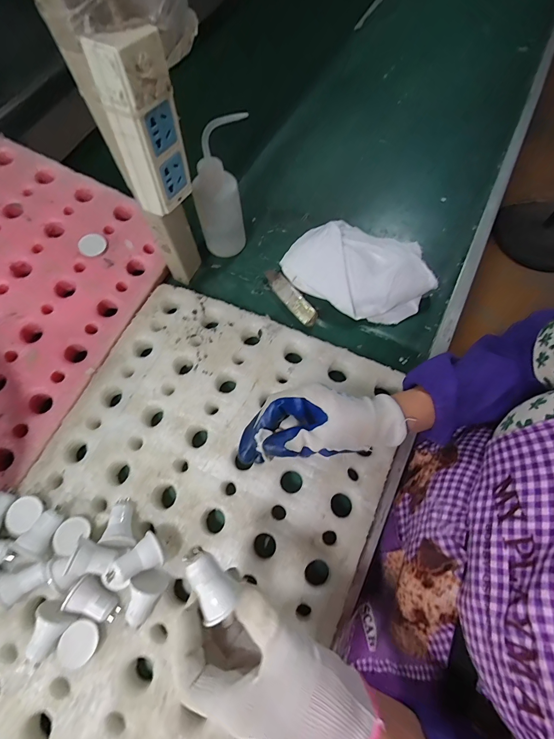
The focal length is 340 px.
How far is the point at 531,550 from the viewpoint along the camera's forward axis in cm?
22.7

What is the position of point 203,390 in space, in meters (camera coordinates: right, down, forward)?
(-0.088, 0.026, 0.411)

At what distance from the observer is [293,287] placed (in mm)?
495

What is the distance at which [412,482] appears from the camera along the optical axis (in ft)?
1.291

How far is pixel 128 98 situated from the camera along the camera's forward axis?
26.4 cm

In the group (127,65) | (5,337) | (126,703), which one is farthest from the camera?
(5,337)

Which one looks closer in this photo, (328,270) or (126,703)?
(126,703)

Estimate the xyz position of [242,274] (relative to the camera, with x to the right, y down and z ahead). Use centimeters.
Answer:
(-5.3, -14.6, 52.0)

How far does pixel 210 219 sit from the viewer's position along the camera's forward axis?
473 millimetres

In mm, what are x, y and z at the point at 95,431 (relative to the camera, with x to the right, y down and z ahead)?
(-212, 72, 401)

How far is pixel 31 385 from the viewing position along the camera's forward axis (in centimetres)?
41.4

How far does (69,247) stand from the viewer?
474 millimetres

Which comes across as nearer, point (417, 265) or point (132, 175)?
point (132, 175)

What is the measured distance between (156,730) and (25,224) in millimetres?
597

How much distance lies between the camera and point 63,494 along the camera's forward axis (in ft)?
1.228

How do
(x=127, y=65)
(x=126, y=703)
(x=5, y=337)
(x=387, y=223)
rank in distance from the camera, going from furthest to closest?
(x=387, y=223) → (x=5, y=337) → (x=126, y=703) → (x=127, y=65)

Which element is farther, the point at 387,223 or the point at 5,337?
the point at 387,223

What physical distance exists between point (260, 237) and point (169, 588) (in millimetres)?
486

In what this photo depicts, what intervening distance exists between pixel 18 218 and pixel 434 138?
1.047 meters

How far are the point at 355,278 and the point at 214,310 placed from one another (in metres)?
0.201

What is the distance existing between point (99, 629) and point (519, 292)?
6.086 feet

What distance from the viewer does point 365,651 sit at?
41.7cm

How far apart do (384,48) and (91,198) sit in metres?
0.735
